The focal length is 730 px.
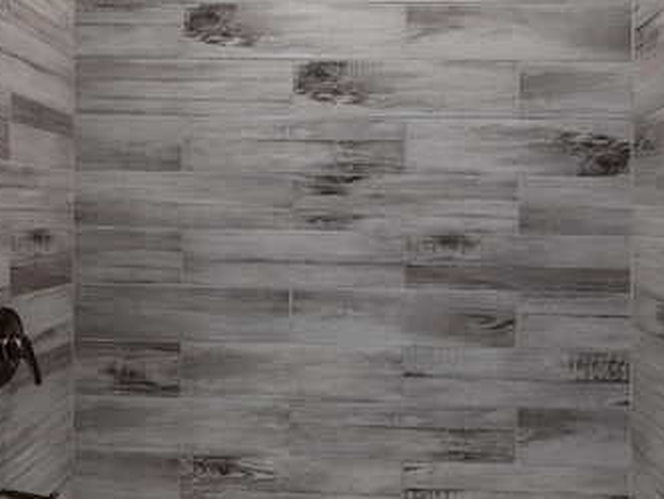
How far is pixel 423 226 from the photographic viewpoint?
1744 millimetres

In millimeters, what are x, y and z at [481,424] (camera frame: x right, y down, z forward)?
(360, 417, 1768)

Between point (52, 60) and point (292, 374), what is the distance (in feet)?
3.03

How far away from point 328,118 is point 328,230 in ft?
0.88

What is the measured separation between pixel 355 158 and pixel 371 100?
0.47 feet

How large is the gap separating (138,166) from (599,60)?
3.74 feet

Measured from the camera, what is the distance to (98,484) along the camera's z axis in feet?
6.06

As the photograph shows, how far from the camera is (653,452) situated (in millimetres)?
1600

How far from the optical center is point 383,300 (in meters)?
1.76

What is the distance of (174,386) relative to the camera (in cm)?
181

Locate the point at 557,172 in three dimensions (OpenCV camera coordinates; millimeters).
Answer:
(538, -184, 1724)

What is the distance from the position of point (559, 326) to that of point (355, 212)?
1.83 ft

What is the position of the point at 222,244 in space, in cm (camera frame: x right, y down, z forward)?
(-27, -1, 178)

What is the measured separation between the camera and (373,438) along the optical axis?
5.85 ft

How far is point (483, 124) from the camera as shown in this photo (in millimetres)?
1722

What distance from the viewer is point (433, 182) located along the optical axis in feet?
5.69

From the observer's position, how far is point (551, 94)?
5.62 ft

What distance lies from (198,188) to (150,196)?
121 mm
